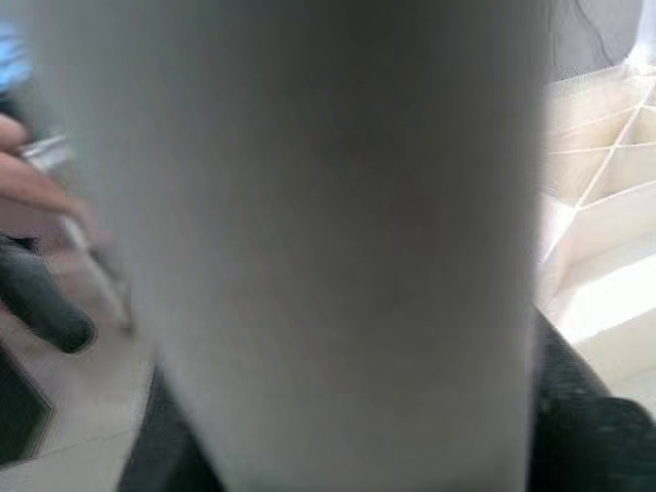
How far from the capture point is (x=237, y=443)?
0.213 feet

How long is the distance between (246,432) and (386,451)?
2.1cm

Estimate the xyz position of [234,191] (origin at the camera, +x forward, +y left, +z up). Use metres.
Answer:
(0.047, 0.010, 0.005)

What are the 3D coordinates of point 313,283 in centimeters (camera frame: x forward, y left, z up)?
(5.1, 0.1, -0.5)

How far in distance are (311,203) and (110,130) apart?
2.3 cm

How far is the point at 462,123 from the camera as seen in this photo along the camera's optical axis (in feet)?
0.151

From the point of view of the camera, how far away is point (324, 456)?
63 mm

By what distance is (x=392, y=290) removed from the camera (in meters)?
0.051

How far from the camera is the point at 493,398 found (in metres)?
0.061

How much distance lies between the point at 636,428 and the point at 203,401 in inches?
2.39

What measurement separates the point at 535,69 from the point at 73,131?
0.053 meters

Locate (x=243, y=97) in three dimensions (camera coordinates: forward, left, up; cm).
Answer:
(4.4, 0.8, 1.5)

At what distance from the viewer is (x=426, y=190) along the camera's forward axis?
47 mm

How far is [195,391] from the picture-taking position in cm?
6.4

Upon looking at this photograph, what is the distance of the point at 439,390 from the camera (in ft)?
0.189

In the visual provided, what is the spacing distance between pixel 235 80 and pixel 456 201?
2.8 cm

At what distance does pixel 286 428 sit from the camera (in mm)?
61
